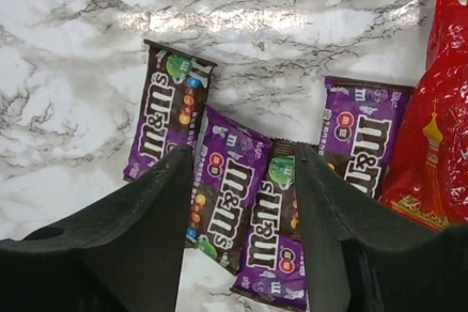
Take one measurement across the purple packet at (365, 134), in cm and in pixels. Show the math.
Physical size ≈ 5.1 cm
Endpoints: (324, 121), (393, 143)
Size in pixels = √((393 - 324)² + (143 - 121)²) = 72 px
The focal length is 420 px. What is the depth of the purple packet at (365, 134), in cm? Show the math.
Distance = focal length × physical size / size in pixels = 420 × 5.1 / 72 = 29.8 cm
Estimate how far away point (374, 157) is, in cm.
29.6
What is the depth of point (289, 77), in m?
0.321
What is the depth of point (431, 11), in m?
0.292
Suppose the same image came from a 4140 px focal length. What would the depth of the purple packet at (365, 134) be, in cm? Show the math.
Distance = focal length × physical size / size in pixels = 4140 × 5.1 / 72 = 293.2 cm
